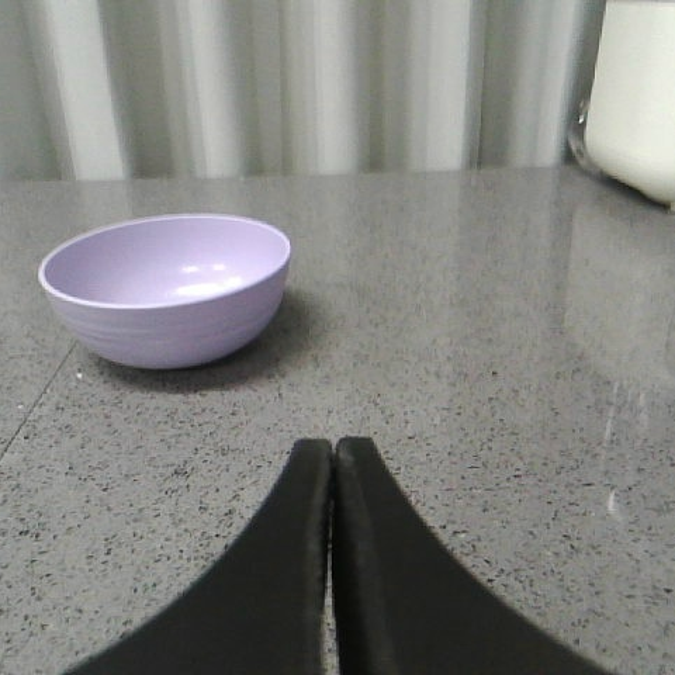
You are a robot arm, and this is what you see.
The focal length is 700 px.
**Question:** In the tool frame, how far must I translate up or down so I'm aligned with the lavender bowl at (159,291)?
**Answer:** down 0.071 metres

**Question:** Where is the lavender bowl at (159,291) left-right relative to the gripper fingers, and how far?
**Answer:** left 0.107 metres

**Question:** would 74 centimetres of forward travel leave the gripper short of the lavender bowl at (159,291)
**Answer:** no

